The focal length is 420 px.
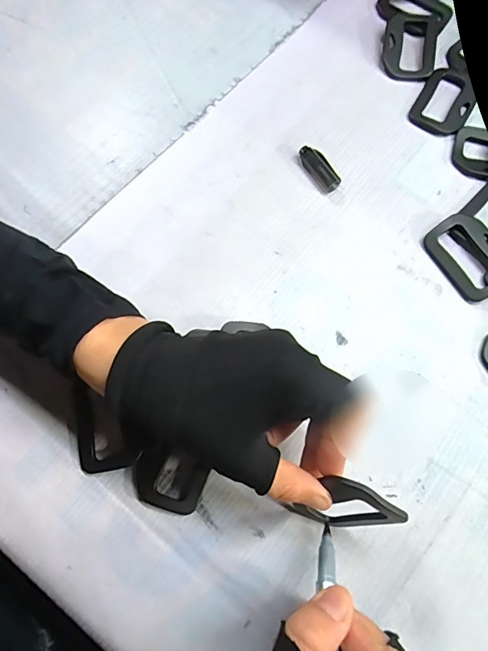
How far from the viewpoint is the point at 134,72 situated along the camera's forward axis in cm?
34.0

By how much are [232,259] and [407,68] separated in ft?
0.735

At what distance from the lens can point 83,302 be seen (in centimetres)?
20.5

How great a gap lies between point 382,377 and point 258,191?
6.30 inches

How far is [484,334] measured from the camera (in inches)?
10.90

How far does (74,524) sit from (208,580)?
8.4 cm

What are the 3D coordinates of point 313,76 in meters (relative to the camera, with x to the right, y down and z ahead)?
(0.057, -0.202, 0.337)

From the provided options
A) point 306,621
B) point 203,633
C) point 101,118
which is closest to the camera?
point 306,621

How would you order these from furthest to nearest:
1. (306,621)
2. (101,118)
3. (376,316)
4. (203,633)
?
(101,118)
(376,316)
(203,633)
(306,621)

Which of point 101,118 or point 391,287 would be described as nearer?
point 391,287

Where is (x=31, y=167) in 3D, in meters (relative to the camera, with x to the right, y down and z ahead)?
(-0.159, -0.118, 0.310)

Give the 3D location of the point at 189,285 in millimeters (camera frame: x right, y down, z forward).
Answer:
(-37, -28, 284)

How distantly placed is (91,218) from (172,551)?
226mm

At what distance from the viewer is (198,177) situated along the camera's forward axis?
0.309 metres

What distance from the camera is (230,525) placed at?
0.793 ft

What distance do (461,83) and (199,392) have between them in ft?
1.100

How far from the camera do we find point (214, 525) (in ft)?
0.794

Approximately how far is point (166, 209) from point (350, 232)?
0.134 m

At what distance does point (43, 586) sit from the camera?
0.236 meters

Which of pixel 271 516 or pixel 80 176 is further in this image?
pixel 80 176

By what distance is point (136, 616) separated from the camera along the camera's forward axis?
22.9 centimetres

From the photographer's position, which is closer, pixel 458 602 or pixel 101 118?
pixel 458 602

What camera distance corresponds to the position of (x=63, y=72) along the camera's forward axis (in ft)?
1.115
